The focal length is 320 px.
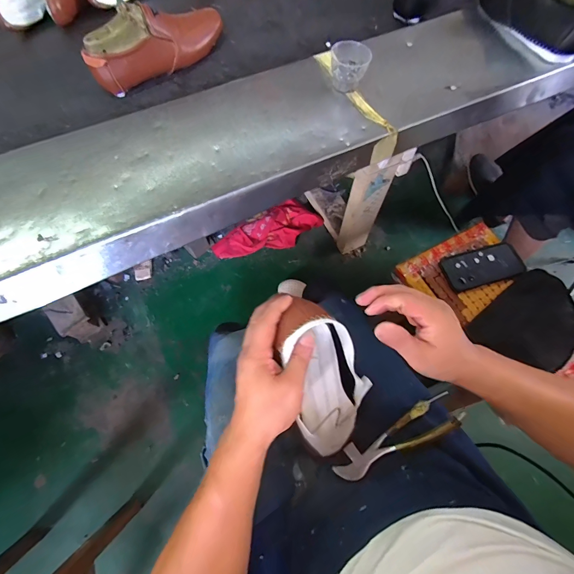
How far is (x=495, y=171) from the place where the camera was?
1154mm

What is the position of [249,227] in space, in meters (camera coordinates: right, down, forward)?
(-0.148, -0.233, 1.228)

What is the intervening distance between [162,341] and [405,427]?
2.815 feet

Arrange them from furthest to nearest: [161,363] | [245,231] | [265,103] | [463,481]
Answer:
[245,231] → [161,363] → [265,103] → [463,481]

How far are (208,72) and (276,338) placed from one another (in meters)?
0.565

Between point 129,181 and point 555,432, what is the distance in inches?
24.16

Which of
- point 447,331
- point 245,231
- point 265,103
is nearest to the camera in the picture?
point 447,331

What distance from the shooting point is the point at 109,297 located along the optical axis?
1.146m

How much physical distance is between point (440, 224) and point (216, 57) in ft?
3.179

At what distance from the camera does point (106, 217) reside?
1.447 ft

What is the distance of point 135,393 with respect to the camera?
1.003 meters

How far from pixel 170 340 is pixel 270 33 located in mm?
878

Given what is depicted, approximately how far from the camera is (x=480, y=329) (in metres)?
0.639

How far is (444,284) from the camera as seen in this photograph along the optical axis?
65.0 centimetres

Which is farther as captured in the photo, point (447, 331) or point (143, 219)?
point (143, 219)

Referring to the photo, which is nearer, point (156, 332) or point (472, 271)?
point (472, 271)

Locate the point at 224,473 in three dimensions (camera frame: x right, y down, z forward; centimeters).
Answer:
(-5.8, 17.3, 29.3)

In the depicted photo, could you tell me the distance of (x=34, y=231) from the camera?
1.432ft

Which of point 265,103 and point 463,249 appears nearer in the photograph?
point 265,103

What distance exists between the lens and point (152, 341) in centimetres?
108.4

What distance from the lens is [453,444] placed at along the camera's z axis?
44.0cm

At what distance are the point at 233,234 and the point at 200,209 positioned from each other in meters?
0.793

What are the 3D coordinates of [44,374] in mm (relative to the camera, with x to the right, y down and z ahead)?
(-810, 291, 1055)
